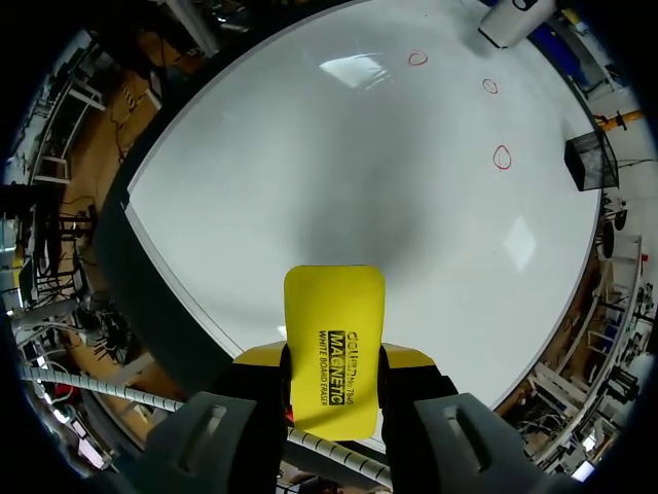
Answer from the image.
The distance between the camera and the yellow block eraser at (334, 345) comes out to 8.9 centimeters.
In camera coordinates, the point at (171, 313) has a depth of 18.6 centimeters.
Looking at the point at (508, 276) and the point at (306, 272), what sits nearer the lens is the point at (306, 272).
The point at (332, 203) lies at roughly 17.8 centimeters from the camera.
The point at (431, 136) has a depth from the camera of 17.3 centimeters.
